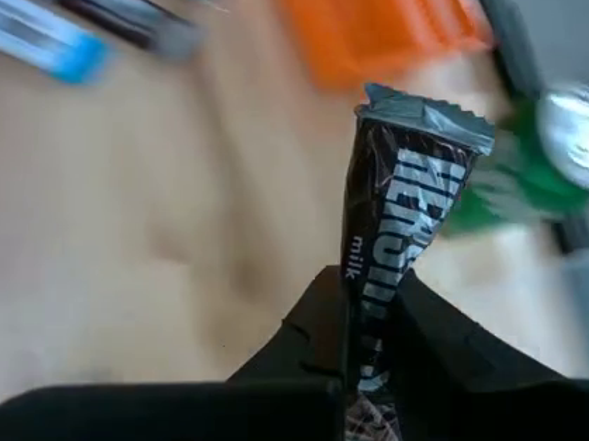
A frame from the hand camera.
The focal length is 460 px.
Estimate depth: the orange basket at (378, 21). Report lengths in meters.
I'd estimate 0.334 meters.
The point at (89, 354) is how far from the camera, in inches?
Roughly 9.3 inches.
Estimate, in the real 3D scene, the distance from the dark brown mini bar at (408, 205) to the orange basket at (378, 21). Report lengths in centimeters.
28.6 centimeters or so.
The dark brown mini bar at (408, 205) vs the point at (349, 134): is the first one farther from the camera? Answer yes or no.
No.
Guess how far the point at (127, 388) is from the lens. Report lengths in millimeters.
Somewhere near 37 millimeters.
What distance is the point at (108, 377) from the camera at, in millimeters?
Approximately 238 millimeters.
